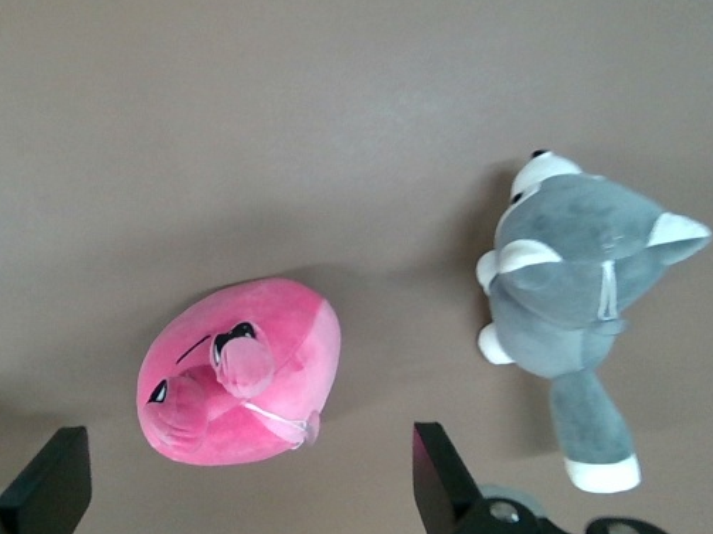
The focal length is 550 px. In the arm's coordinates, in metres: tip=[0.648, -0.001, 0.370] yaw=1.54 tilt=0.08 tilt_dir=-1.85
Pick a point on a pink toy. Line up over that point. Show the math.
Pink toy: at (244, 366)
Spot straight below the gripper: (302, 258)
Error right in the image ≈ -0.031 m
Error up in the image ≈ -0.044 m
Image right, in the arm's axes = (cos(yaw), sin(yaw)) = (cos(1.54), sin(1.54)) = (0.031, 1.000)
Image up, in the arm's axes = (-sin(yaw), cos(yaw)) = (-1.000, 0.031)
Move = error right × image right + error up × image up = -0.031 × (0.031, 1.000) + (-0.044) × (-1.000, 0.031) = (0.043, -0.032) m
Goal = tip + move = (0.648, -0.001) + (0.043, -0.032) = (0.691, -0.033) m
Distance to move = √(0.043² + (-0.032)²) = 0.054 m
Lined up before the move (within 0.02 m)? 0.054 ≥ 0.02, so no
